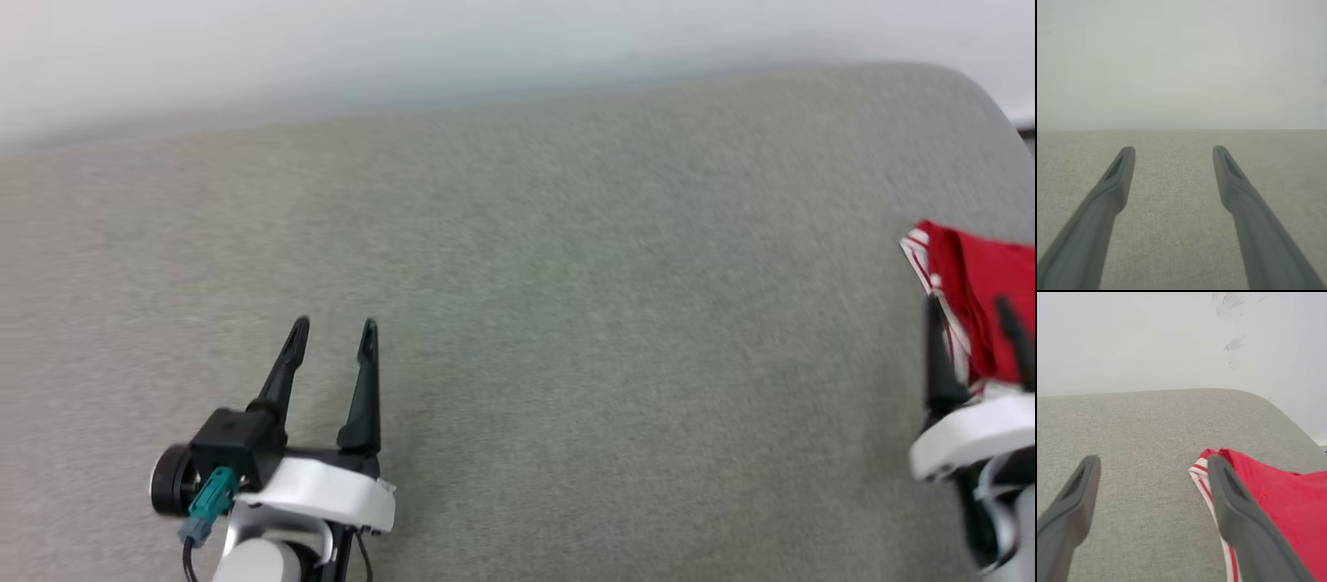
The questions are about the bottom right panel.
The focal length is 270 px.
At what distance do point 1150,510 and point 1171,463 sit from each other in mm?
65

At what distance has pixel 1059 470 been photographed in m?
0.25

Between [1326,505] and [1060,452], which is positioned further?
[1060,452]

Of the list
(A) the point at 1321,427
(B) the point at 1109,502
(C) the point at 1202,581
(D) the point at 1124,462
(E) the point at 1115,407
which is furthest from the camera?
(A) the point at 1321,427

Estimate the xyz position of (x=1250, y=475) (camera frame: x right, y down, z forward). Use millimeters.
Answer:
(55, 32, 226)

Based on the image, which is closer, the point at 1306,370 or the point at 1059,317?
the point at 1059,317

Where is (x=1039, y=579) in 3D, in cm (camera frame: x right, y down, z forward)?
(-3.2, 3.3, 5.6)

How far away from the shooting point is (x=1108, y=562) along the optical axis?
18.4 cm

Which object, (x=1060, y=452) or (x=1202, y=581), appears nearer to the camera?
(x=1202, y=581)

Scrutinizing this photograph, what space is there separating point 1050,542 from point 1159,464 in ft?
0.68

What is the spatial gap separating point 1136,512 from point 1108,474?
0.175ft

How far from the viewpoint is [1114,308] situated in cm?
48.9

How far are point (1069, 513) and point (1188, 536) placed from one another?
0.15m

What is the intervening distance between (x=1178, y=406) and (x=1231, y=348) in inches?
10.77

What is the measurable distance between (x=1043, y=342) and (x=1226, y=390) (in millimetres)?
350

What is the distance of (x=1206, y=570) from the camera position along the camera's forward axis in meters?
0.19

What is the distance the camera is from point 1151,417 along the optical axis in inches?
13.76

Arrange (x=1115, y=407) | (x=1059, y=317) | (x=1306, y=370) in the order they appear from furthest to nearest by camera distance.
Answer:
(x=1306, y=370), (x=1059, y=317), (x=1115, y=407)

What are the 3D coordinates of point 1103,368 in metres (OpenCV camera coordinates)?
(-0.161, -0.141, 0.544)

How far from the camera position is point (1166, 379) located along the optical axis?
1.944ft

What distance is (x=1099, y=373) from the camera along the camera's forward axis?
549mm

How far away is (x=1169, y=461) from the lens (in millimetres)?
279

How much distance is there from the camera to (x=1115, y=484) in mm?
242
